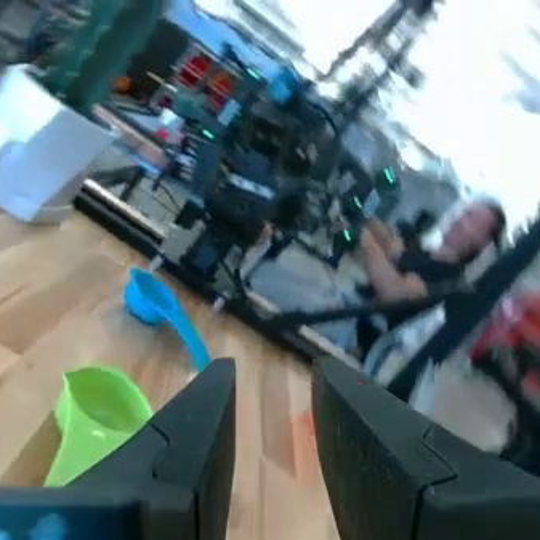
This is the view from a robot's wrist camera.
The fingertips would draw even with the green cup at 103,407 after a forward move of 24 cm.
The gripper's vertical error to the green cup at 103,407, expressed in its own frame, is 16 cm down.
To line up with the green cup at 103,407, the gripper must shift left.
